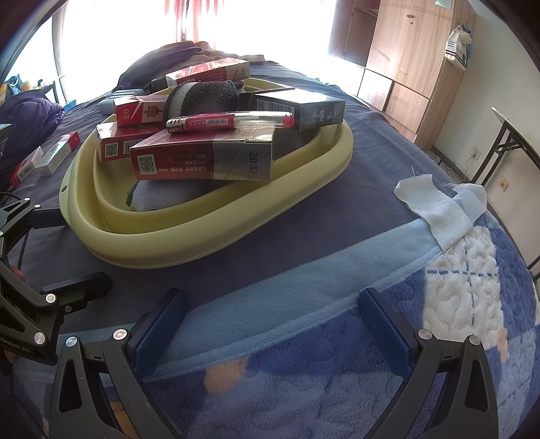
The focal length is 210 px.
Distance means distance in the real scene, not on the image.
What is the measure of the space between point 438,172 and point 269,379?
0.268 meters

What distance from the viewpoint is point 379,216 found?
0.456 ft

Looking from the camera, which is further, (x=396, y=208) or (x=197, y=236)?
(x=396, y=208)

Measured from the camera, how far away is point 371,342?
3.43 inches

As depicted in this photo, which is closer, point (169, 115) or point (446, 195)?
point (169, 115)

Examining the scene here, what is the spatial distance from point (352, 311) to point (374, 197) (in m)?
0.096

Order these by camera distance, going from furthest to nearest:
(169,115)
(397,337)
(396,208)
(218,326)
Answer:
(396,208)
(169,115)
(218,326)
(397,337)

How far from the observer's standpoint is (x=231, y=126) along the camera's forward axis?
9.6cm

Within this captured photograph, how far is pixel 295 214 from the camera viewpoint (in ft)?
0.443

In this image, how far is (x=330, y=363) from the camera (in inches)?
3.20

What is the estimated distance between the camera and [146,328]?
6.5 cm

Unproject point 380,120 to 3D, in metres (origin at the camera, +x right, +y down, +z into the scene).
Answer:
(0.159, -0.162, 0.252)

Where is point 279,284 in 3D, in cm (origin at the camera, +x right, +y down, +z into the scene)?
(0.3, 2.9, 10.6)

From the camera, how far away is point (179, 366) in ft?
0.249

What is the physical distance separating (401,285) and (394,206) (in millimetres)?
69

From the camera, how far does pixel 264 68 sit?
41.8 centimetres

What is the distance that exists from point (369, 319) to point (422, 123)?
163.9 centimetres
